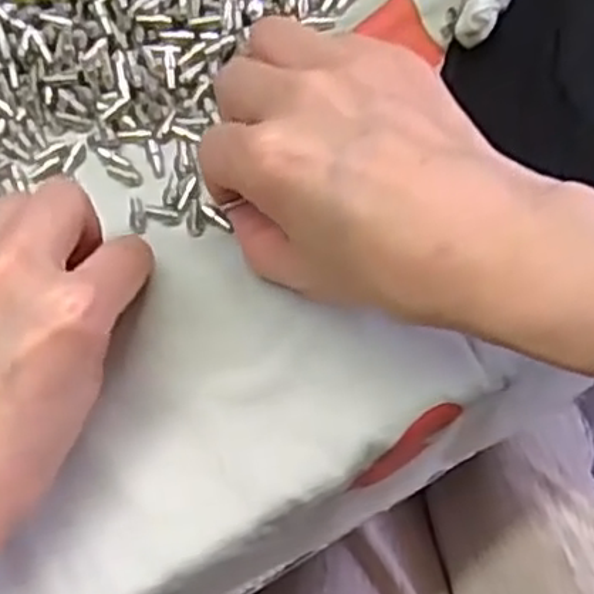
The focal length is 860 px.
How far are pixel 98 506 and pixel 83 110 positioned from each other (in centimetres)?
14.9

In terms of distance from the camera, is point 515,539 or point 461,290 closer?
point 461,290

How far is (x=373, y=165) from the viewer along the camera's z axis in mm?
245

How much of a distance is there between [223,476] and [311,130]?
113mm

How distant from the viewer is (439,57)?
0.339 m

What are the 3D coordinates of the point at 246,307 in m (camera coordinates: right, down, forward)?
(-0.018, 0.005, 0.305)

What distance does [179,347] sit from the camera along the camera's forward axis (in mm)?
300

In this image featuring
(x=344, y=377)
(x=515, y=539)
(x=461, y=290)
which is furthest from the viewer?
(x=515, y=539)

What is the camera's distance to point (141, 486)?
280 mm

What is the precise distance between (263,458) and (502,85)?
0.533 ft

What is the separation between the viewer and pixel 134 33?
338 mm

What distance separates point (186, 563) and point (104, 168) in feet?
0.488

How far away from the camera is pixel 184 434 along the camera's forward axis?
0.285 m

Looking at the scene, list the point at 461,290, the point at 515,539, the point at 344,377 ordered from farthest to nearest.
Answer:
the point at 515,539, the point at 344,377, the point at 461,290

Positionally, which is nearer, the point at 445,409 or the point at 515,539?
the point at 445,409

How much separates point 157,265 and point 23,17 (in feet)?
0.351

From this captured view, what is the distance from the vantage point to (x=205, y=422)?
28.6 centimetres

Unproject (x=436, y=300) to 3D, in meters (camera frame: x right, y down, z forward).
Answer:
(0.040, 0.002, 0.246)

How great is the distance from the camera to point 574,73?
326 mm

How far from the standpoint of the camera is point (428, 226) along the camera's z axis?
24.2 centimetres

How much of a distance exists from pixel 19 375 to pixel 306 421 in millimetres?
96

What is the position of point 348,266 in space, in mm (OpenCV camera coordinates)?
(15, -8, 253)
